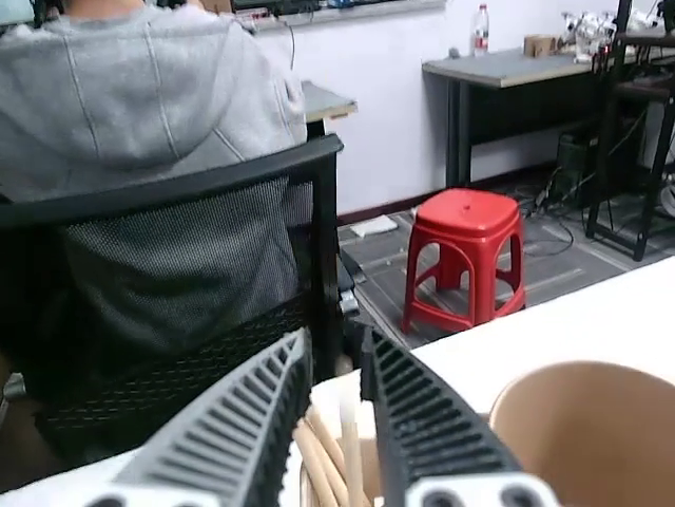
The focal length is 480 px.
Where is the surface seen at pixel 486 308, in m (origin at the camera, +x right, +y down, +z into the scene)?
(0.403, 0.154, 1.208)

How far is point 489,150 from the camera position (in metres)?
2.03

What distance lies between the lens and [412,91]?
1.88 meters

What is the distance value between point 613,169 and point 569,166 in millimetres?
174

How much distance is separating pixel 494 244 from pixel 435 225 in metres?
0.15

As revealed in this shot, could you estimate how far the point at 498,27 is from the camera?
182.6 cm

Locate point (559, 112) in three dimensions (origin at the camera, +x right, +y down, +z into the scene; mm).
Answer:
(990, -572, 2048)

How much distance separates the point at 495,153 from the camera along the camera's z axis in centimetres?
205.1

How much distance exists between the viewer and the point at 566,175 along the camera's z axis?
1.88 meters

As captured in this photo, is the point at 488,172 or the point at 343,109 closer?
the point at 343,109

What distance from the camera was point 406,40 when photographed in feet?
5.81

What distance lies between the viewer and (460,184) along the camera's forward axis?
79.27 inches

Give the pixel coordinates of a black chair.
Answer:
(211, 275)

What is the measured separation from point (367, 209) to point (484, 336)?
166.9 centimetres

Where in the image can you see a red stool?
(465, 254)

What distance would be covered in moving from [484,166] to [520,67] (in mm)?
524

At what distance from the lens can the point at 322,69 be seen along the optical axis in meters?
1.69

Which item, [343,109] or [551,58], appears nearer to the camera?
[343,109]
